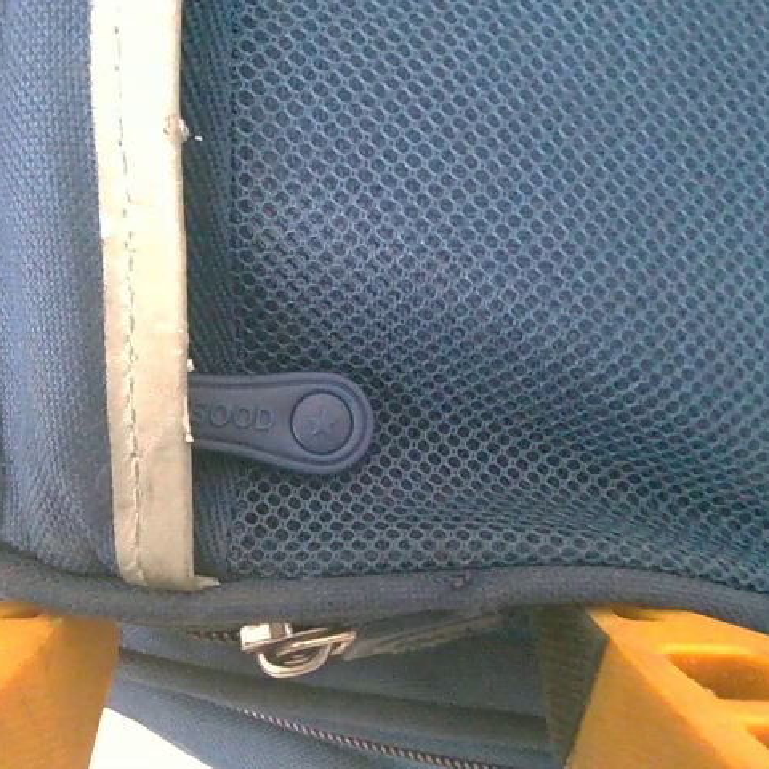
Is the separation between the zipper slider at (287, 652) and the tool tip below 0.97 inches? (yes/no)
Yes

